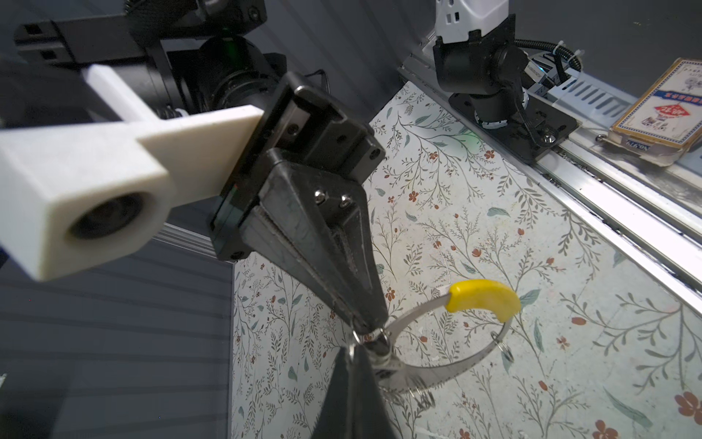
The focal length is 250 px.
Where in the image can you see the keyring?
[448,368]

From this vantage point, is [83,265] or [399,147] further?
[399,147]

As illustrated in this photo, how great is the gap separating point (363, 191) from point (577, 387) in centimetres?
27.6

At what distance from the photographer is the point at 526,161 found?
13.07 inches

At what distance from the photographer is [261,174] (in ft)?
0.378

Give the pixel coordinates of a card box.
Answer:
(657, 110)

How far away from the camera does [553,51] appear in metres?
0.359

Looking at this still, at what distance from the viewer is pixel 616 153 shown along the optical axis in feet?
0.902

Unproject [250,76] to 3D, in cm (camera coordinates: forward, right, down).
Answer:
(15.9, -6.5, -8.6)

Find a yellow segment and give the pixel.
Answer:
(483, 296)

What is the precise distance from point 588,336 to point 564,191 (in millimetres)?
152

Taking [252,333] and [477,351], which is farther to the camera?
[252,333]

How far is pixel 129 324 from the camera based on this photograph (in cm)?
53.3

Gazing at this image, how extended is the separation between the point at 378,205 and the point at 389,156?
106 mm

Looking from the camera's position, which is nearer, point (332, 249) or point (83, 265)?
point (83, 265)

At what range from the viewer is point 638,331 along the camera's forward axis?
22.2 centimetres

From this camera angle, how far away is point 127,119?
0.075m

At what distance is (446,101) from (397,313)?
0.374 metres

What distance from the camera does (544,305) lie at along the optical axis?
27.0cm

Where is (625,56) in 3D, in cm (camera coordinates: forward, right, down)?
(30.7, 34.3, -19.1)
